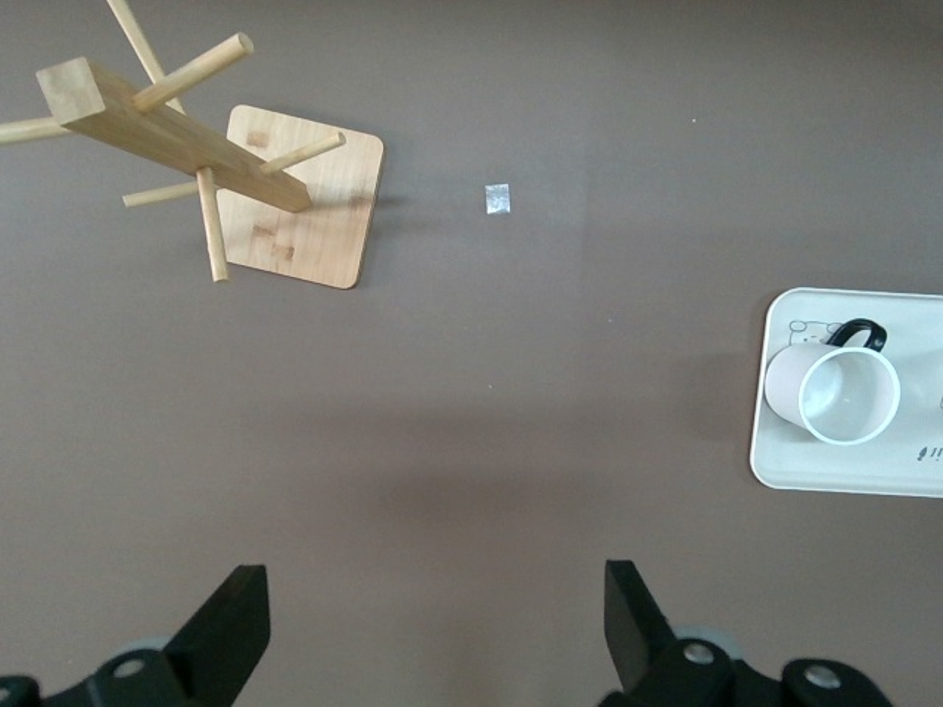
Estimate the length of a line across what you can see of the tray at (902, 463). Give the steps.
True span ≈ 21.9 cm
Edge pixels: (845, 490), (856, 292)
Apparent span = √((856 − 845)² + (490 − 292)²) = 198 px
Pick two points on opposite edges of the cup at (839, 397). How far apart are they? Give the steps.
True span ≈ 10.1 cm
Edge pixels: (817, 344), (858, 443)
Apparent span = √((858 − 817)² + (443 − 344)²) = 107 px
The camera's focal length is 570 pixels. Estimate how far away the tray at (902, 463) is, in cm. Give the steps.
Distance = focal length × true span ÷ apparent span = 570 × 21.9 ÷ 198 = 63.0 cm
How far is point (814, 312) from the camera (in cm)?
60.4
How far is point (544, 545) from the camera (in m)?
0.64
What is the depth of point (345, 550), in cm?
64.5
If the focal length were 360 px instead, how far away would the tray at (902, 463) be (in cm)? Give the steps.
Distance = focal length × true span ÷ apparent span = 360 × 21.9 ÷ 198 = 39.8 cm
